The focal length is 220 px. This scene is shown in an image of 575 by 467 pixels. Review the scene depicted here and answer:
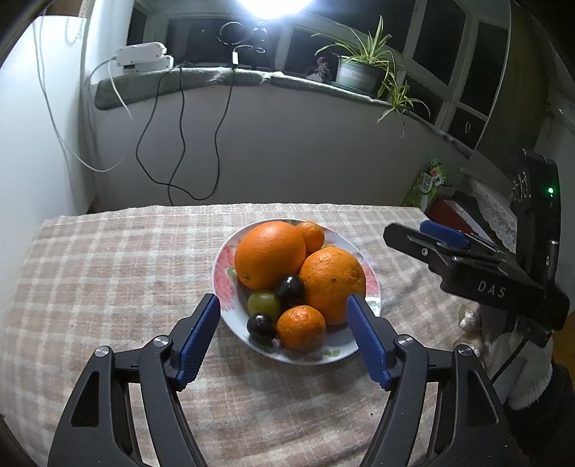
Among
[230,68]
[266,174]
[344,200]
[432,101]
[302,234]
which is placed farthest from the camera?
[432,101]

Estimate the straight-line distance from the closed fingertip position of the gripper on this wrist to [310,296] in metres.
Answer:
0.060

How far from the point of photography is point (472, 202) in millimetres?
867

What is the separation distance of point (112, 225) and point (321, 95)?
55.2 centimetres

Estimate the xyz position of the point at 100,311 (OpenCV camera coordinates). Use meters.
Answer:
(-0.194, 0.077, 0.165)

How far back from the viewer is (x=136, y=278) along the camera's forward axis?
0.208m

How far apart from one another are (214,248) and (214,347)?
126mm

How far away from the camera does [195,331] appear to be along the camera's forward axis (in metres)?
0.087

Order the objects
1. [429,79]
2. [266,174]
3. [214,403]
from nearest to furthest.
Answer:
[214,403] → [266,174] → [429,79]

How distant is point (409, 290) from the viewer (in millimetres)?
278

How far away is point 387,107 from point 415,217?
1.262ft

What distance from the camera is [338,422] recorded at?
141mm

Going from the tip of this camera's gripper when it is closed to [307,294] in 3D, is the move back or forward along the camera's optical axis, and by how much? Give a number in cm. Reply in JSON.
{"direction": "forward", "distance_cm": 5.6}

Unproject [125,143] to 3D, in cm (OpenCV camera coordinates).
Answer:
(-38.8, -23.6, 40.3)

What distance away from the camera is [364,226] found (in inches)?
14.44

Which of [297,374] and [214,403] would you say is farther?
[297,374]

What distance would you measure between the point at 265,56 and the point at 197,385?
716 millimetres

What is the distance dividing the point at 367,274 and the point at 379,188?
2.178 feet

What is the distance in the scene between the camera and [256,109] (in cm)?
47.3

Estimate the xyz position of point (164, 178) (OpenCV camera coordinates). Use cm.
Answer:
(-31.1, -15.7, 50.3)

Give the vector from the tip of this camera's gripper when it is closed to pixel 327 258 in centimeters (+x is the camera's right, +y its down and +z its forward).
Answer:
(3.9, -1.7, 6.4)

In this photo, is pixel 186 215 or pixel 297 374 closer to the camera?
pixel 297 374

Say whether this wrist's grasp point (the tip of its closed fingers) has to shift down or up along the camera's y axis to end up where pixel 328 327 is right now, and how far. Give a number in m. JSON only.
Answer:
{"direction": "down", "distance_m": 0.055}

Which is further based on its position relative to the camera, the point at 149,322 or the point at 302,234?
the point at 302,234

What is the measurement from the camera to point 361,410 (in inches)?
5.94

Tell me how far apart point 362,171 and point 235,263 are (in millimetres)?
653

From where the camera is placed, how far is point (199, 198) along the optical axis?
0.600 m
